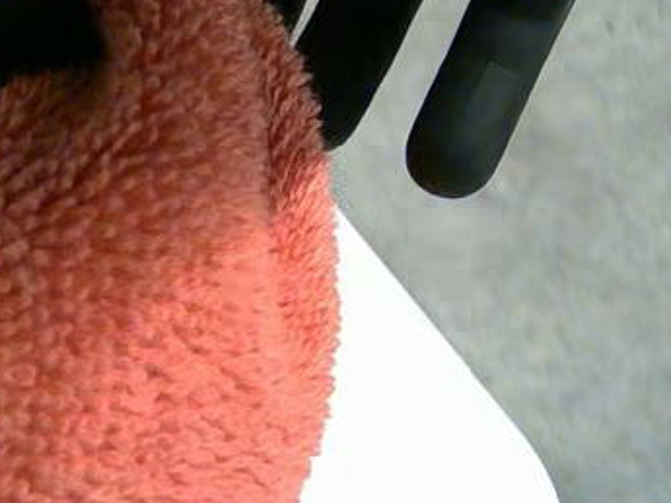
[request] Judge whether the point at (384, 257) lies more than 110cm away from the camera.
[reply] No.
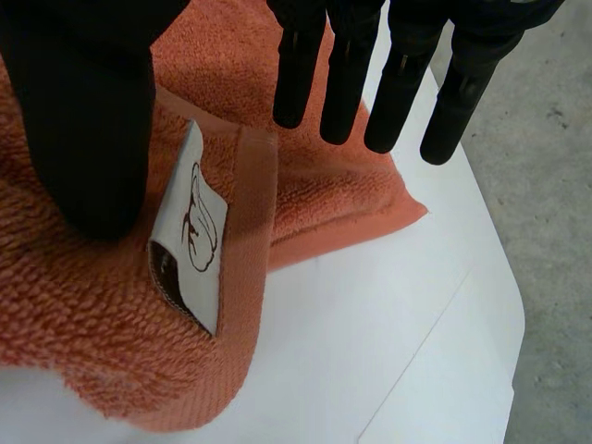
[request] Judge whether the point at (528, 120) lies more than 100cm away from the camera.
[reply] No.
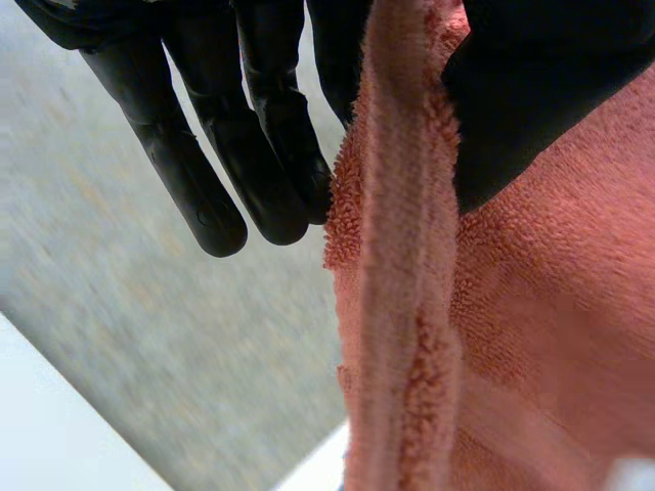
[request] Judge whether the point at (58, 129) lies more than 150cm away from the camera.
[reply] No.
